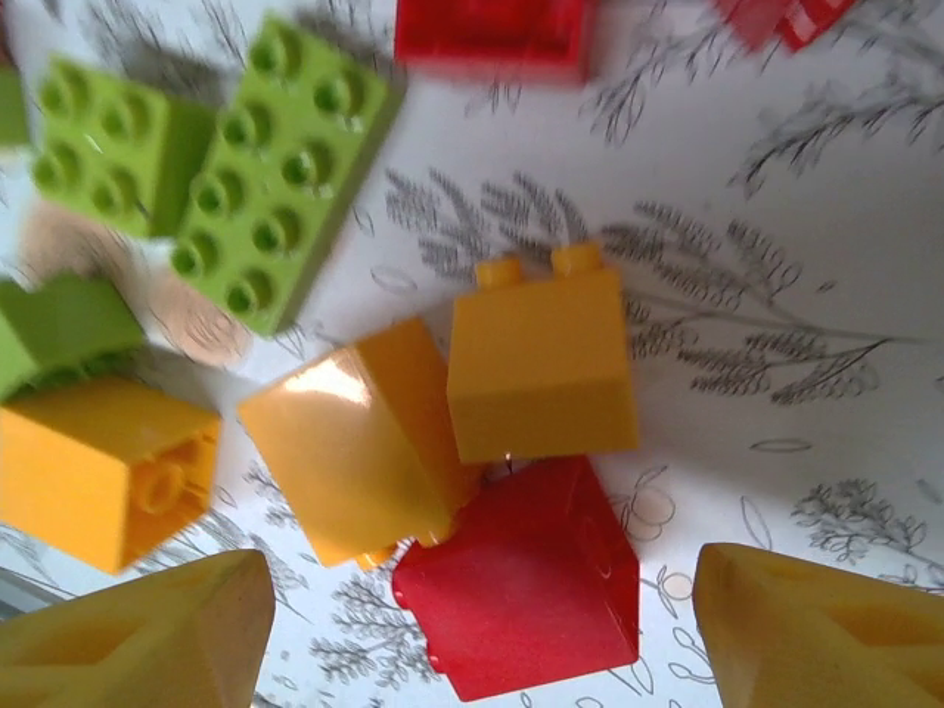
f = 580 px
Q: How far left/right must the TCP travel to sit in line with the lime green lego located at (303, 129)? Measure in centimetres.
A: 3.7 cm left
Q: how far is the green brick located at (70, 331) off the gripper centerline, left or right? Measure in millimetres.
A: 99 mm left
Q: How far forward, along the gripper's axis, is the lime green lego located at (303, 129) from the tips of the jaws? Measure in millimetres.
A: 59 mm
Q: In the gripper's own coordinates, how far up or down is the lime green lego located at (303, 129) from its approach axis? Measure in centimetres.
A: 6.4 cm up
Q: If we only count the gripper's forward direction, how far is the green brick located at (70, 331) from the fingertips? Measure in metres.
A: 0.058 m
